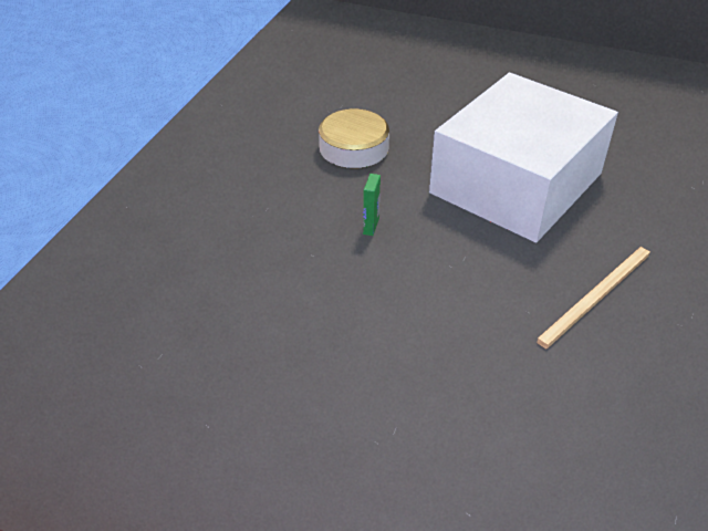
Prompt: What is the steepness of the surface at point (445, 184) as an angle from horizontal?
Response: about 90°

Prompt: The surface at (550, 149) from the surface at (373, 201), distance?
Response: about 19.2 cm

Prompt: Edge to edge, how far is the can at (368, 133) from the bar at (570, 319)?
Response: about 30.0 cm

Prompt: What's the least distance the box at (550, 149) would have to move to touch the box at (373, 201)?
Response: about 7.6 cm

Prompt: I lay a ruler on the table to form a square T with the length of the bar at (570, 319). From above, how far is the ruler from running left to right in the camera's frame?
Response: about 46°

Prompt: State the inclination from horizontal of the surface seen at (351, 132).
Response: about 0°

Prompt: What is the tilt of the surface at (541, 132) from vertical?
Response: about 90°

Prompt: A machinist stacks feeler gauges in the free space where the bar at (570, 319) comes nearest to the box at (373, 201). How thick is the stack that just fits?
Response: about 21.3 cm

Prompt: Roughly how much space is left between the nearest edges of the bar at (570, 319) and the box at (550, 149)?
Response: about 8.4 cm

